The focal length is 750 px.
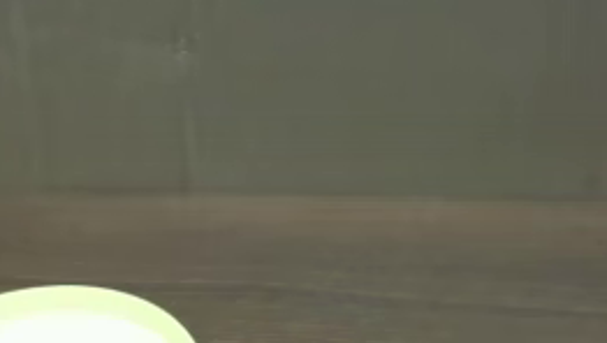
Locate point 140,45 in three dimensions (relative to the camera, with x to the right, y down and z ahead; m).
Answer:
(-0.136, -0.104, 0.616)

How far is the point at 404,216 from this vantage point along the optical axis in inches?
23.79

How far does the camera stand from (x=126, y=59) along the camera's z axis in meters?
0.621

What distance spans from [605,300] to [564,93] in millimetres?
178

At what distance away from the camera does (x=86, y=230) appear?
0.588m

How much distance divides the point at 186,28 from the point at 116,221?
0.165 meters

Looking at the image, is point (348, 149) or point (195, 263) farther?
point (348, 149)

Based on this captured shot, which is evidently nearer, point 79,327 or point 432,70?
point 79,327

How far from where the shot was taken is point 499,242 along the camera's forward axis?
56.0 centimetres

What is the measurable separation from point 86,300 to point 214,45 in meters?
0.265

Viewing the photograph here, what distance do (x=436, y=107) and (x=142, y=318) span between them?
311 mm

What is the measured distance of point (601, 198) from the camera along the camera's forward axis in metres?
0.624

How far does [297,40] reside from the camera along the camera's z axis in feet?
1.975

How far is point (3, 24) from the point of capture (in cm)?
62.0

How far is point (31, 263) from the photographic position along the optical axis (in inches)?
21.18

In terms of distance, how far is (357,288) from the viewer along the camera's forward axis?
0.500m

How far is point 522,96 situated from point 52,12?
38.2 cm

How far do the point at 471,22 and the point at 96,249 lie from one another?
33.0 centimetres

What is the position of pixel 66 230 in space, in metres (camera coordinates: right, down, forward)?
(-0.192, 0.047, 0.588)

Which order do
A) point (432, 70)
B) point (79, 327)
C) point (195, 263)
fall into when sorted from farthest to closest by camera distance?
point (432, 70)
point (195, 263)
point (79, 327)

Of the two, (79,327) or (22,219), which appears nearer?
(79,327)

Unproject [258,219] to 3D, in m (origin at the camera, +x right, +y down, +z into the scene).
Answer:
(-0.038, 0.038, 0.603)

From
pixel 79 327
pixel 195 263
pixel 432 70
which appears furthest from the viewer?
pixel 432 70
